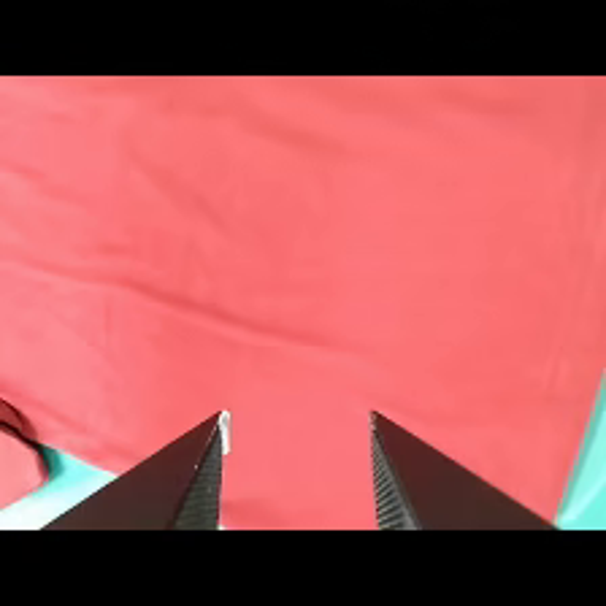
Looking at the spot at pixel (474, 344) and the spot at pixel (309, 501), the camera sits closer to the spot at pixel (474, 344).
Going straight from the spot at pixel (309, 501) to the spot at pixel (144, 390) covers 5.7 in.
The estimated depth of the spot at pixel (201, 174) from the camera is 15.9 in.
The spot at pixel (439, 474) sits 5.1 in from the camera.
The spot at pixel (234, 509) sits 17.4 in from the camera.
